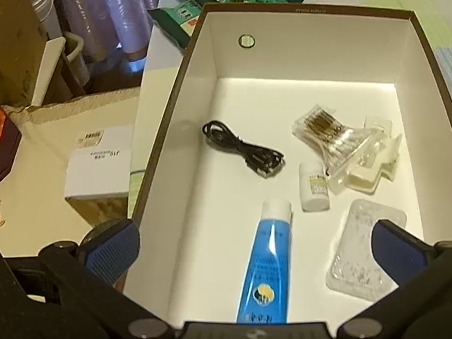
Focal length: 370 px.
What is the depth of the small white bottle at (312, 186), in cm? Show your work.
Physical size ≈ 5.2 cm
Endpoints: (310, 161), (316, 212)
Size in pixels = √((316 - 310)² + (212 - 161)²) = 51 px
Distance = focal length × physical size / size in pixels = 370 × 5.2 / 51 = 37.7 cm
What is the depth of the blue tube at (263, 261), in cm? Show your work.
Physical size ≈ 3.7 cm
Endpoints: (249, 260), (290, 265)
Size in pixels = √((290 - 249)² + (265 - 260)²) = 41 px
Distance = focal length × physical size / size in pixels = 370 × 3.7 / 41 = 33.4 cm
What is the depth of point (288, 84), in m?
0.478
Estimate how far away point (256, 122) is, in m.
0.439
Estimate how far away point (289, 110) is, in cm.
44.9
